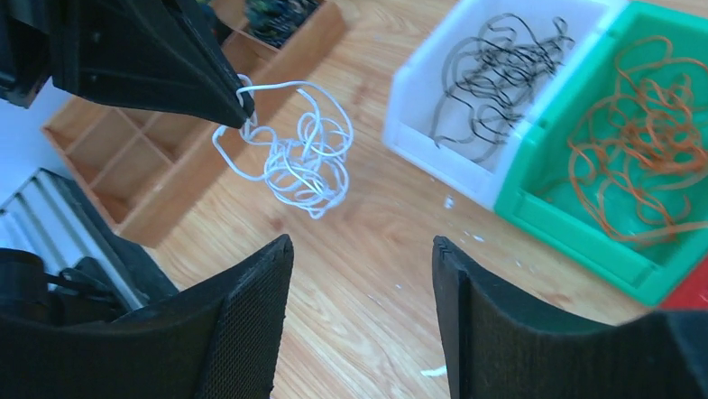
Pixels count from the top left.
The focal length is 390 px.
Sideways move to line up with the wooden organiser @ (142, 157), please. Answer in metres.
Close to 0.276 m to the left.
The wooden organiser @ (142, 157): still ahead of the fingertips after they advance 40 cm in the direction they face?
no
